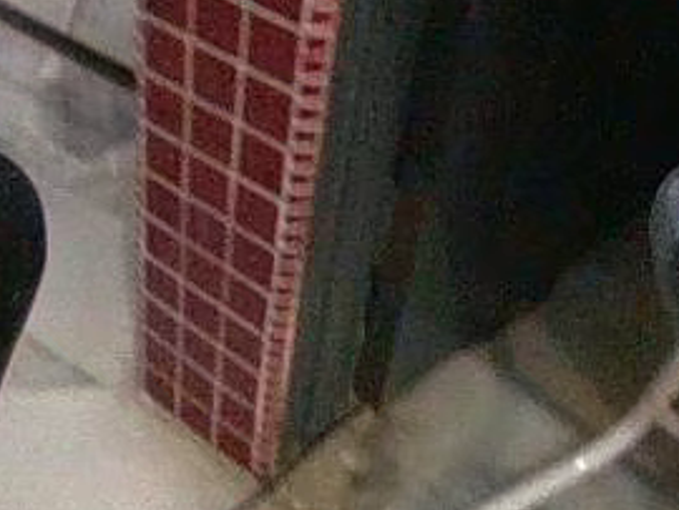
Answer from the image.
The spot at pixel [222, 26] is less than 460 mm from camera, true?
No
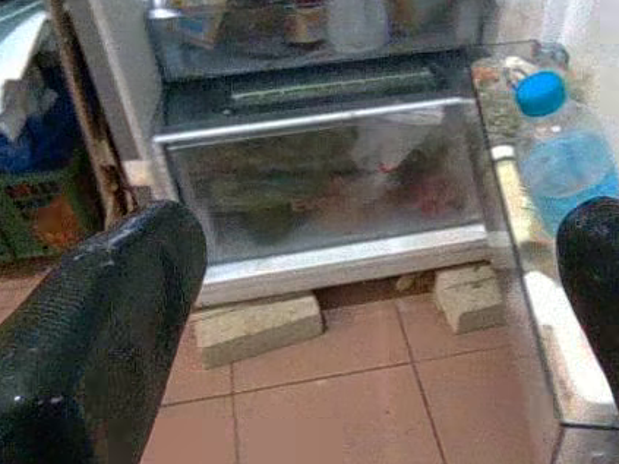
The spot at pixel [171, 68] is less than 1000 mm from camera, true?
Yes
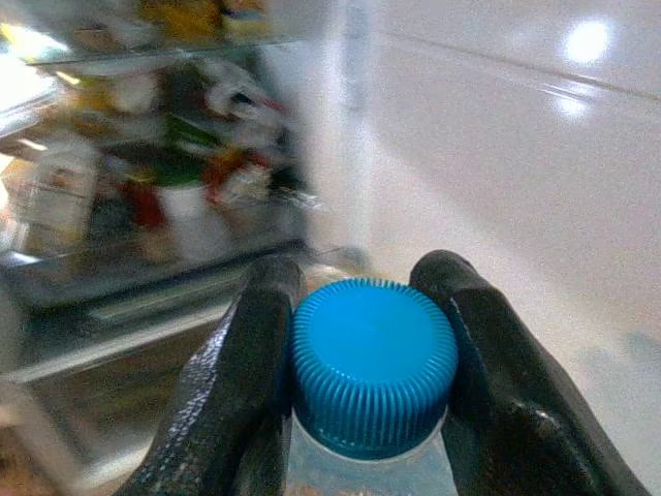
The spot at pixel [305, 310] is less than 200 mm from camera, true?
Yes
